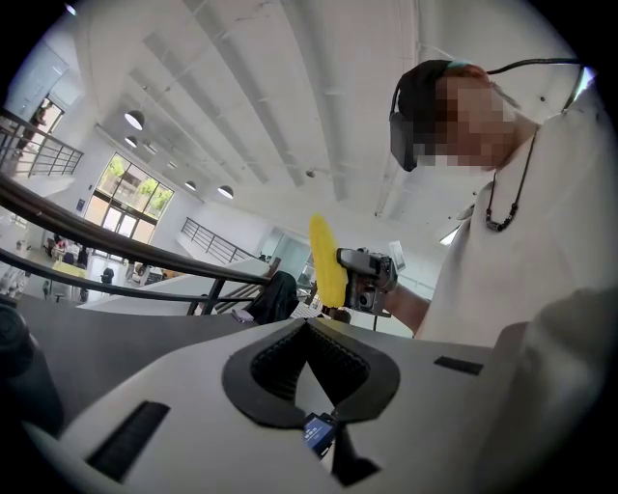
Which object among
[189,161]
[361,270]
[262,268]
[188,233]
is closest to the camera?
[361,270]

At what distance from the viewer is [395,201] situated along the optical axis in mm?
2191

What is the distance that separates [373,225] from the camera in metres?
3.050

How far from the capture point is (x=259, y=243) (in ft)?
12.554

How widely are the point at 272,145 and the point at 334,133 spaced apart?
49.42 inches

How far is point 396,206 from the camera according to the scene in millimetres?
2367

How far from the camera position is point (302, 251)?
468.8cm

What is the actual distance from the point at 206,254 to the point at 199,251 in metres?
0.392

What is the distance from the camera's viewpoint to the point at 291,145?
249.6 centimetres

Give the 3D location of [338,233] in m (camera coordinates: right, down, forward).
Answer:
(0.756, -0.283, 3.309)

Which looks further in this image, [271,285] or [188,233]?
[188,233]

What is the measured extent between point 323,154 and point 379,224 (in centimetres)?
184.4

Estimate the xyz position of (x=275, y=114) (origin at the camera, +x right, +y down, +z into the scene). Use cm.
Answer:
(-49.0, -216.1, 190.9)

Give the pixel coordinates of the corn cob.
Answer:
(325,260)

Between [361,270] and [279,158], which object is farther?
[279,158]

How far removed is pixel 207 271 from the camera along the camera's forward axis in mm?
578

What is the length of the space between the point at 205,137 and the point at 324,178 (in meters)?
3.166

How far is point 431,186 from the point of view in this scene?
1595 millimetres
